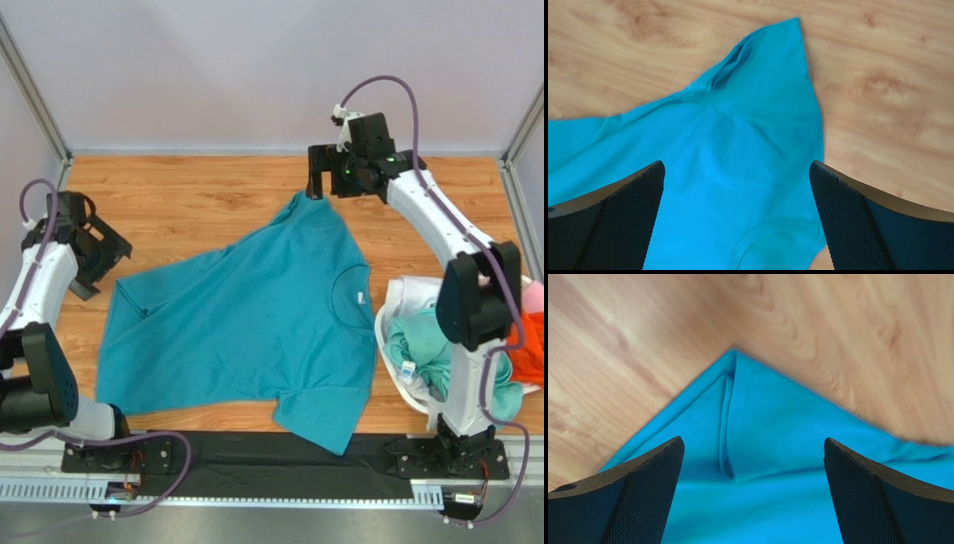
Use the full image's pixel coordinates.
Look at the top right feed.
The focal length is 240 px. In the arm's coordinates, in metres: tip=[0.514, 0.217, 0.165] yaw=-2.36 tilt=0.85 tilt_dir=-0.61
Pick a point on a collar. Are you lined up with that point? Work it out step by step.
Collar: at (773, 242)
Spot straight below the gripper: (765, 142)
Error right in the picture ≈ 0.008 m
Error up in the picture ≈ -0.127 m
Picture right, in the arm's axes = (cos(yaw), sin(yaw)) = (cos(-2.36), sin(-2.36)) = (-0.710, -0.704)
Picture up, in the arm's axes = (-sin(yaw), cos(yaw)) = (0.704, -0.710)
Move = error right * picture right + error up * picture up = 0.008 * (-0.710, -0.704) + (-0.127) * (0.704, -0.710) = (-0.095, 0.085) m
New position = tip + move = (0.514, 0.217) + (-0.095, 0.085) = (0.419, 0.302) m
Distance to move = sqrt((-0.095)^2 + 0.085^2) = 0.127 m
Lined up (within 0.02 m)? 0.127 >= 0.02, so no
